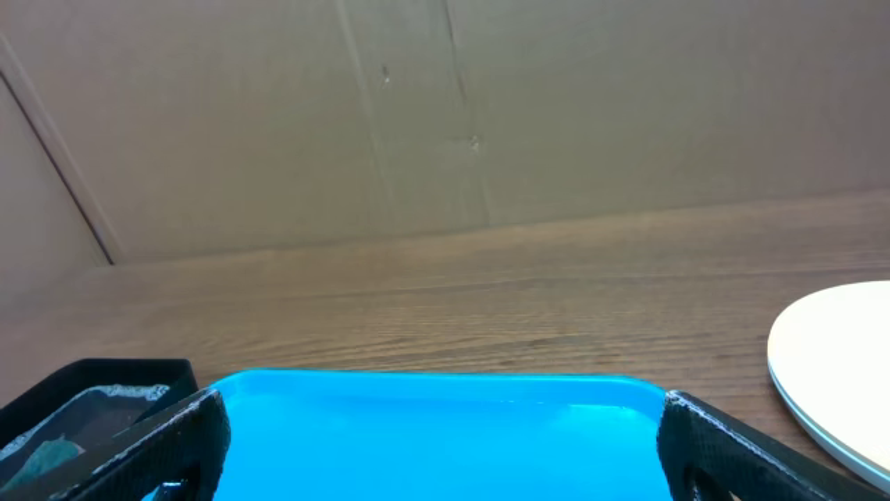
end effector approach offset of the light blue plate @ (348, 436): 7in.
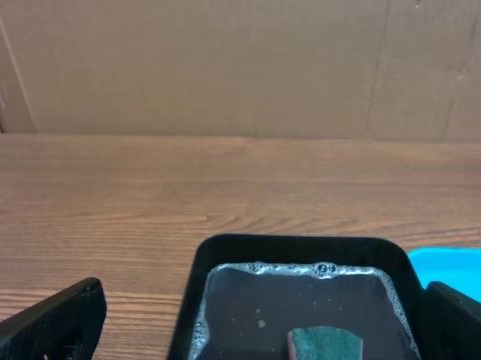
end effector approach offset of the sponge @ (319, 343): 3in.
